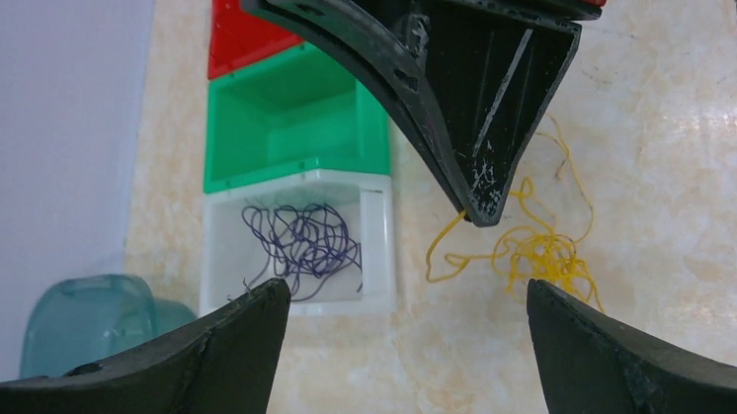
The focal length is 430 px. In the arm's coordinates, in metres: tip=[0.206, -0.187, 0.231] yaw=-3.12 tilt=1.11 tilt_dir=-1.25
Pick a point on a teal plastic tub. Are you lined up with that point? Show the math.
Teal plastic tub: at (295, 116)
Spot straight below the gripper: (547, 299)
Gap right in the picture ~ -0.260 m
Gap up in the picture ~ 0.203 m
Picture right, in the arm's axes = (cos(yaw), sin(yaw)) = (cos(-3.12), sin(-3.12)) = (-1.000, -0.022)
Picture up, in the arm's axes = (-sin(yaw), cos(yaw)) = (0.022, -1.000)
Move = gap right * picture right + gap up * picture up = -0.260 * (-1.000, -0.022) + 0.203 * (0.022, -1.000) = (0.264, -0.197) m
Target = tip + move = (0.206, -0.187) + (0.264, -0.197) = (0.470, -0.384) m
Length of the move = sqrt(0.264**2 + (-0.197)**2) = 0.329 m
Lined up (within 0.02 m)? 0.329 >= 0.02, so no
